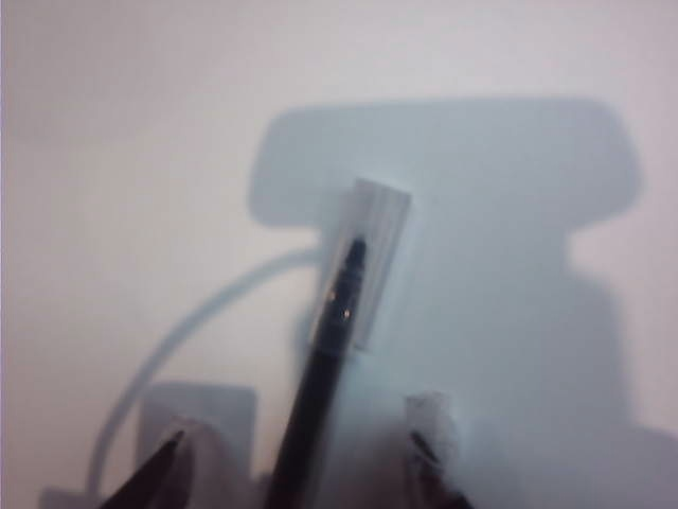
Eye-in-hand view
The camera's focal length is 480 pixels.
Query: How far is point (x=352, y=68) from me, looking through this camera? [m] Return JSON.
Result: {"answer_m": 0.108}
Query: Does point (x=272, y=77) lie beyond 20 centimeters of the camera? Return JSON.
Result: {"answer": false}
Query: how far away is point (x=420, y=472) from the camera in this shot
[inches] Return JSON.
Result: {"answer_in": 3.4}
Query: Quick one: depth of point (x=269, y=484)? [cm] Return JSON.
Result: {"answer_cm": 10.8}
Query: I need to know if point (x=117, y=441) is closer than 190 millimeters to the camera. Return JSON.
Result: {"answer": true}
